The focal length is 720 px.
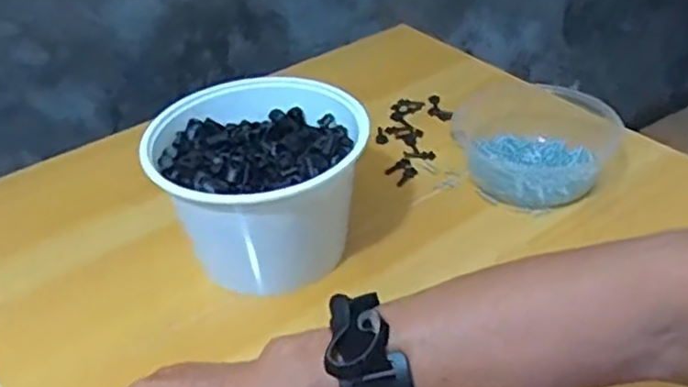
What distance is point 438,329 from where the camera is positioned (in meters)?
0.359

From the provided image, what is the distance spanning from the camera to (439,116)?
0.759 meters

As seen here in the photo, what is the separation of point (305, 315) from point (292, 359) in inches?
6.62

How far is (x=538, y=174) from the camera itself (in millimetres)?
626

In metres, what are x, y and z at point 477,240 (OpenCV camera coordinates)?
(0.114, 0.040, 0.612)

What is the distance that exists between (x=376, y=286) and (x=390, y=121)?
0.237 metres

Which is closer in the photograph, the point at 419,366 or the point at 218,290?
the point at 419,366

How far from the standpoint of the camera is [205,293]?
567 millimetres

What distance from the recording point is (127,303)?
55.5 centimetres

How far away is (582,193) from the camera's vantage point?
0.614m

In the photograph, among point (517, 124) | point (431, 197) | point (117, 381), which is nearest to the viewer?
point (117, 381)

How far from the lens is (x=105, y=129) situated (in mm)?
872

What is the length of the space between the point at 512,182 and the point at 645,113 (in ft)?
4.176

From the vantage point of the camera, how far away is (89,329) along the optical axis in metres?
0.537

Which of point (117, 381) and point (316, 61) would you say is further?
point (316, 61)

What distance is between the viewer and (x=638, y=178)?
63.9 centimetres

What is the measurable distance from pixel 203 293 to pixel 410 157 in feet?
0.809

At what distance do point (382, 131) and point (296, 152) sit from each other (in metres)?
0.191

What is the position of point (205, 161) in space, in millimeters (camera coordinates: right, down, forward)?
(-107, -24, 550)

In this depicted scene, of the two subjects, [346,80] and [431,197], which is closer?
[431,197]

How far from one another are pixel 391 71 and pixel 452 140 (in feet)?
0.512

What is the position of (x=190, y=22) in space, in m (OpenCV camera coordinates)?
(-0.186, -0.208, 0.867)

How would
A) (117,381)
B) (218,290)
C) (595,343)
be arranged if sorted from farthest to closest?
(218,290)
(117,381)
(595,343)
